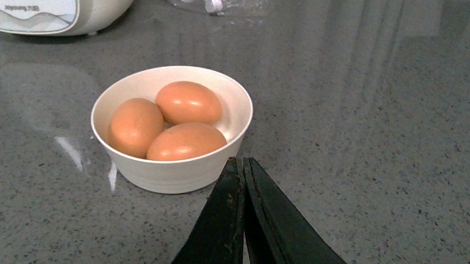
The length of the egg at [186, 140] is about 0.051 m.
